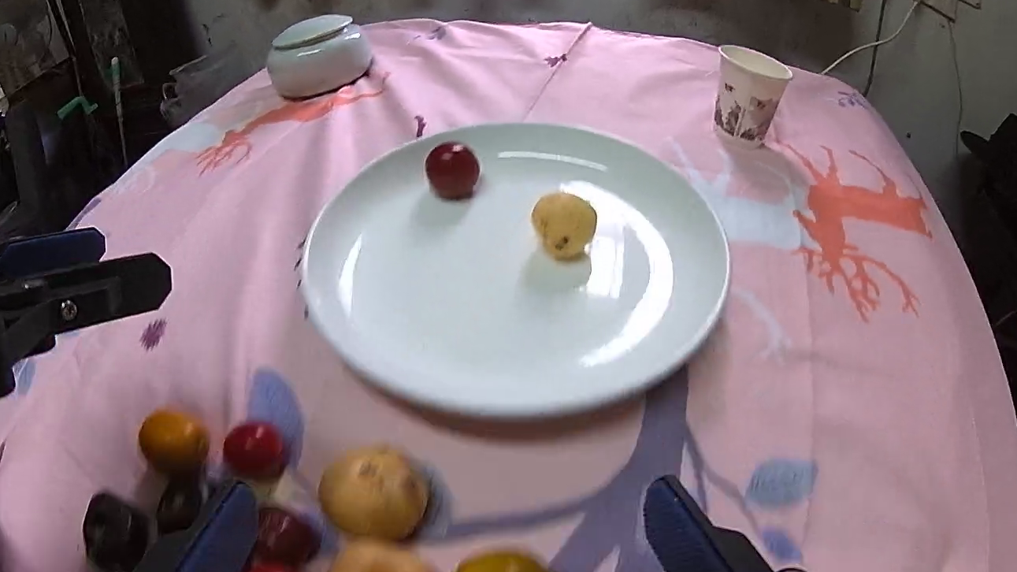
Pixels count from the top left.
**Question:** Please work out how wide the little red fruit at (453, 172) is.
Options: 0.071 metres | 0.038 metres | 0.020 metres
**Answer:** 0.038 metres

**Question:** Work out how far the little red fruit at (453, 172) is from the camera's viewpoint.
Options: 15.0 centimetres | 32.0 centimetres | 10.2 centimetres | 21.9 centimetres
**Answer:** 32.0 centimetres

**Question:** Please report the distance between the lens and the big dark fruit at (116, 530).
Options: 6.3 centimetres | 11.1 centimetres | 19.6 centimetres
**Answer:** 19.6 centimetres

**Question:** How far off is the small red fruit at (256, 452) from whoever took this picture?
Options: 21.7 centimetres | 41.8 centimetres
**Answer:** 21.7 centimetres

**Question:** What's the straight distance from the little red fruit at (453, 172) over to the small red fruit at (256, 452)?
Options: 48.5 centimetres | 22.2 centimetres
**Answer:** 22.2 centimetres

